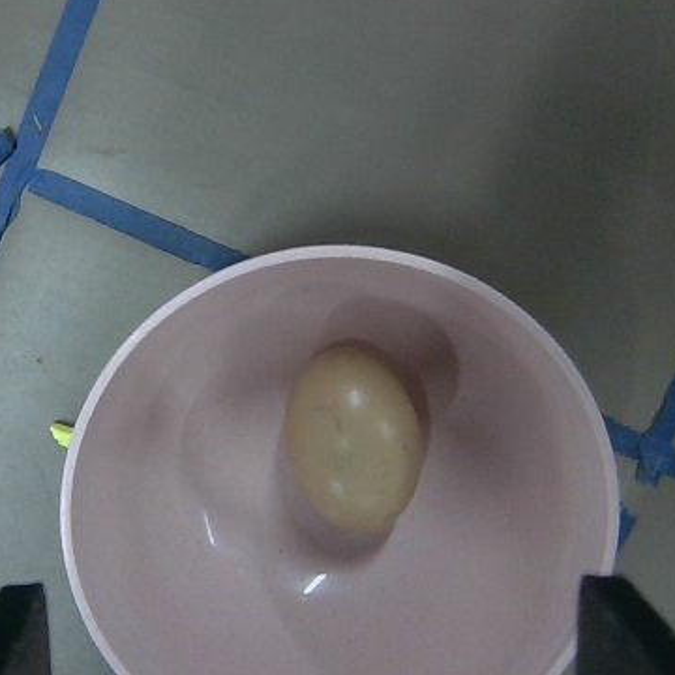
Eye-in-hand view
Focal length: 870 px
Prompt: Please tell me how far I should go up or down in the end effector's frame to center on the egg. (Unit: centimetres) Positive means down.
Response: -0.6

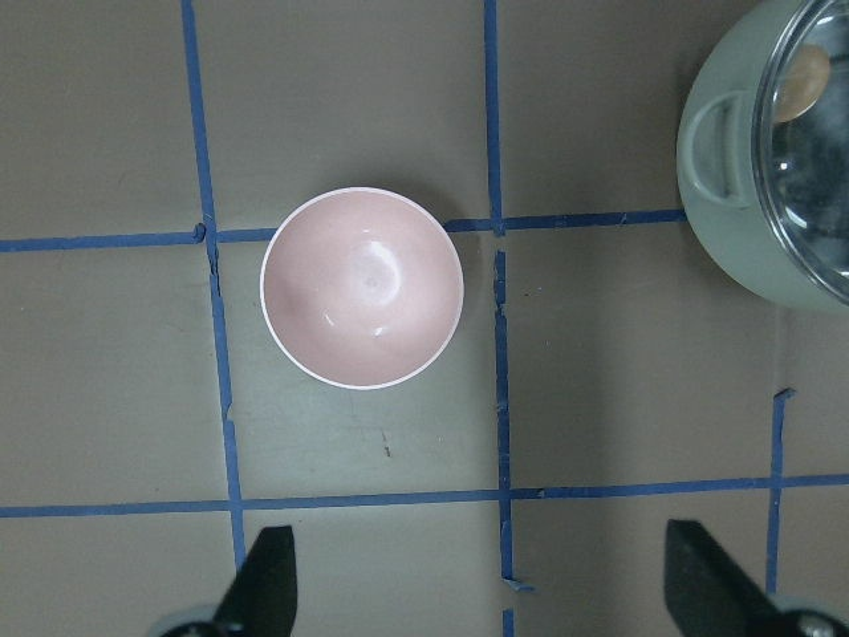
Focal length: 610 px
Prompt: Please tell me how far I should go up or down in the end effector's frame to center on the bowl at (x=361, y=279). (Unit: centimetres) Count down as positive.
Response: -5.4

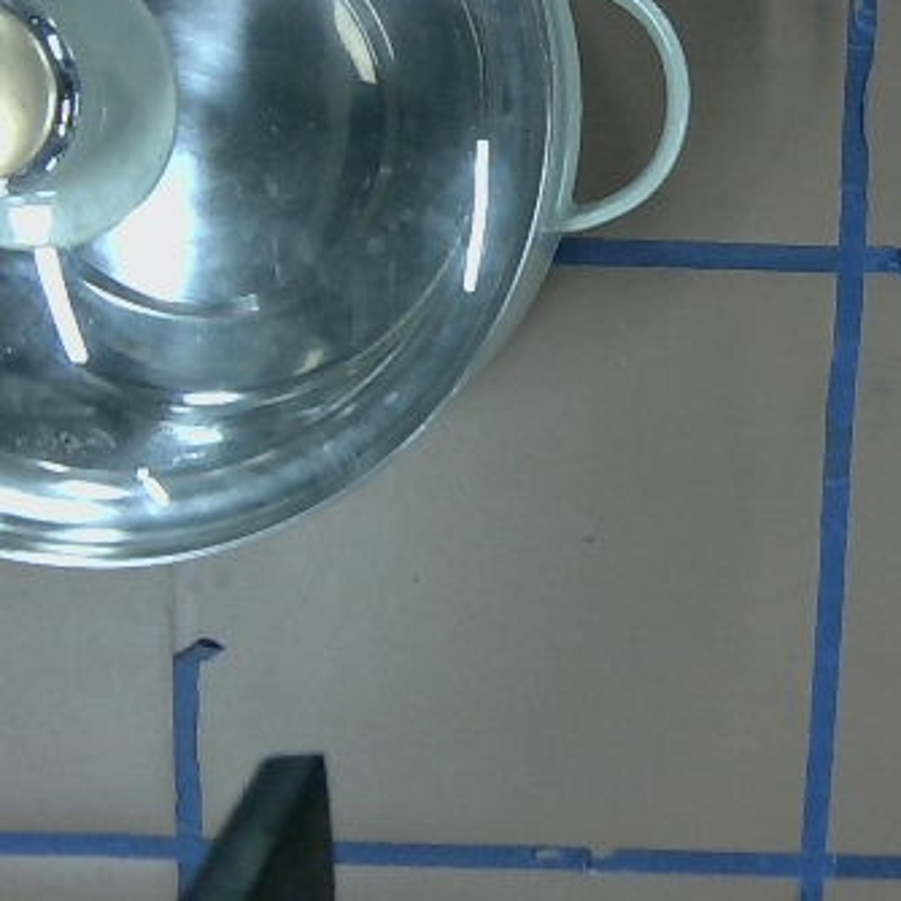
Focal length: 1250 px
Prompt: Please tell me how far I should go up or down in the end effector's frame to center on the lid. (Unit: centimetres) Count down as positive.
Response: -10.2

